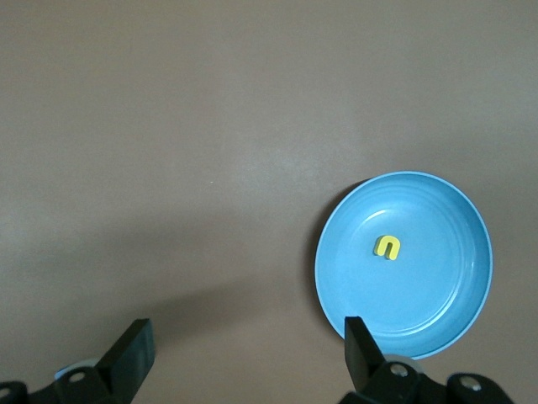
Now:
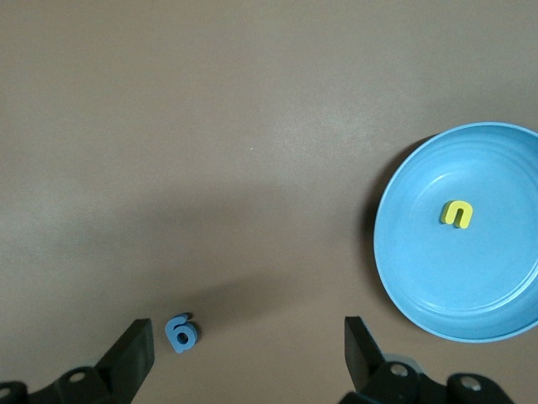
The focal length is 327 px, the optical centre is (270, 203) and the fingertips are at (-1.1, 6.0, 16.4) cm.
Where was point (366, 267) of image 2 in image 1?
[309, 292]
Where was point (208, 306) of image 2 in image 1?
[165, 322]
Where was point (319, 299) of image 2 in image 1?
[266, 319]
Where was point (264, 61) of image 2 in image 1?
[226, 107]
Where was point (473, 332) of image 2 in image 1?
[401, 352]
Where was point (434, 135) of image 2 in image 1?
[369, 179]
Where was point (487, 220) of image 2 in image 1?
[412, 254]
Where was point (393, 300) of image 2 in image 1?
[331, 323]
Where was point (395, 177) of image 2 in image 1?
[335, 212]
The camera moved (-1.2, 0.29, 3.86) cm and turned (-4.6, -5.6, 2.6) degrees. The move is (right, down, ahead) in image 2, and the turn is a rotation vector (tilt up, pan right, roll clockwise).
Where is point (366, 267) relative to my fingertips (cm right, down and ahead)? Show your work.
Same point in image 1: (309, 292)
Lens distortion: small
Corrected for the turn = (309, 292) rotated by (4.6, 5.6, -2.6) degrees = (344, 263)
Disparity in x = 344 - 366 = -22 px
Pixels from centre = 344 - 270 = 74 px
Depth = (focal length · move right - pixels from centre · move ahead) / disparity = (327 · (-1.2) - 74 · 3.86) / (-22) = (-392.4 - 285.64) / (-22) = -678.04 / (-22) = 30.8 cm
Right of the camera = (x - centre x) · depth / focal length = (366 - 270) · 30.8 / 327 = 9.0 cm
Down from the camera = (y - centre y) · depth / focal length = (267 - 203) · 30.8 / 327 = 6.0 cm
Offset = (right, down, depth) - fingertips = (9.0, 6.0, 30.8) - (-1.1, 6.0, 16.4) = (10.1, 0.0, 14.4) cm
Would closing now pinch that exact spot? no
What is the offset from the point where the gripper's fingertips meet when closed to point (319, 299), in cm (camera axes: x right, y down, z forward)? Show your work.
Same point in image 1: (266, 319)
Lens distortion: small
Corrected for the turn = (266, 319) rotated by (4.6, 5.6, -2.6) degrees = (302, 290)
Disparity in x = 302 - 319 = -17 px
Pixels from centre = 302 - 270 = 32 px
Depth = (focal length · move right - pixels from centre · move ahead) / disparity = (327 · (-1.2) - 32 · 3.86) / (-17) = (-392.4 - 123.52) / (-17) = -515.92 / (-17) = 30.3 cm
Right of the camera = (x - centre x) · depth / focal length = (319 - 270) · 30.3 / 327 = 4.5 cm
Down from the camera = (y - centre y) · depth / focal length = (299 - 203) · 30.3 / 327 = 8.9 cm
Offset = (right, down, depth) - fingertips = (4.5, 8.9, 30.3) - (-1.1, 6.0, 16.4) = (5.6, 2.9, 13.9) cm
Would closing now pinch that exact spot? no
